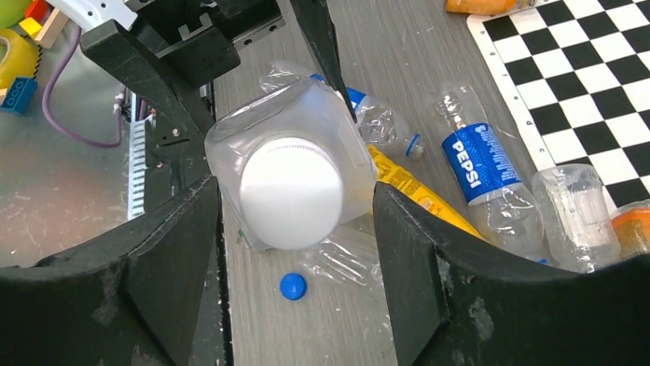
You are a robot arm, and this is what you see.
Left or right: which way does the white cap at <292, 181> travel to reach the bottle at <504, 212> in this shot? Right.
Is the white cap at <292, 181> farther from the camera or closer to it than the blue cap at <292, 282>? Closer.
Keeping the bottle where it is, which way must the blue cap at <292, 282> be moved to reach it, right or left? Right.
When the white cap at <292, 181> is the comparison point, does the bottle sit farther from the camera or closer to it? Farther.
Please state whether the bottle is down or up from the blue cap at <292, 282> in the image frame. Up.
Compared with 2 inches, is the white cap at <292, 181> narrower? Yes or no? Yes.
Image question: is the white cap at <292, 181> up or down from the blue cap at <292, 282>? Up.
